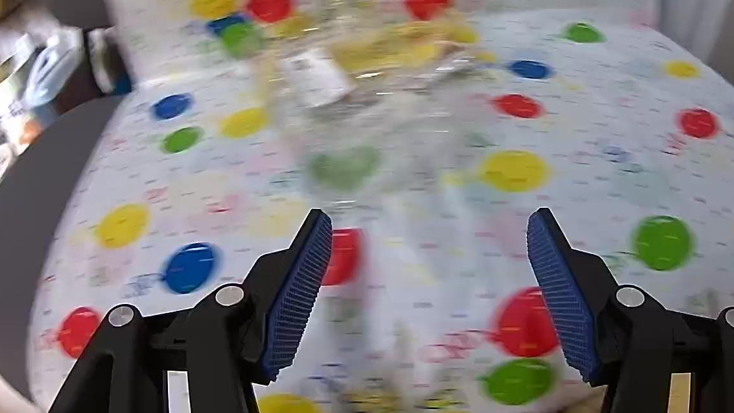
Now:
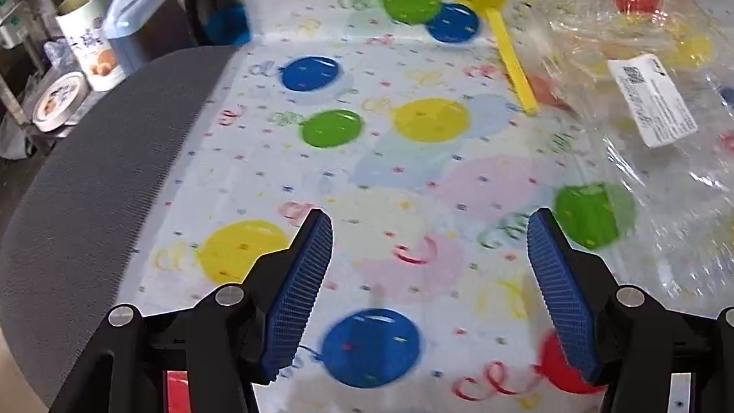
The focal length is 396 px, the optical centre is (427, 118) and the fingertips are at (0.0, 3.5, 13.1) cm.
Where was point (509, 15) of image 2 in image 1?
[317, 38]
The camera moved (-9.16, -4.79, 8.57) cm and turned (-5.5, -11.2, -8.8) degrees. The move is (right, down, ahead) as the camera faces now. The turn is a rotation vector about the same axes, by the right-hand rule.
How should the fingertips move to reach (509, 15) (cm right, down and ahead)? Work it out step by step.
Match in image 1: (317, 38)
Lens distortion: too large to triangulate
Depth by eye ~ 33.3 cm
Right of the camera ~ 7.2 cm
Down from the camera ~ -9.0 cm
From the fingertips = (right, down, depth) - fingertips = (7.2, -9.0, 33.3) - (0.0, 3.5, 13.1) = (7.2, -12.5, 20.2) cm
Between the fingers? no
